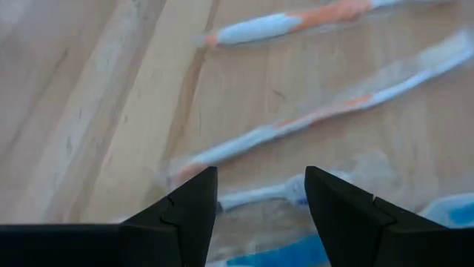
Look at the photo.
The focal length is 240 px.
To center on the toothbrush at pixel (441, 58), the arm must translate right.
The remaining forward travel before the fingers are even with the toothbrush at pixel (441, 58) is 4.9cm.
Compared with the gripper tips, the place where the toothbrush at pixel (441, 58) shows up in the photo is higher.
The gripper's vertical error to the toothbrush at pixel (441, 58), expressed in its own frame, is 4.9cm up.
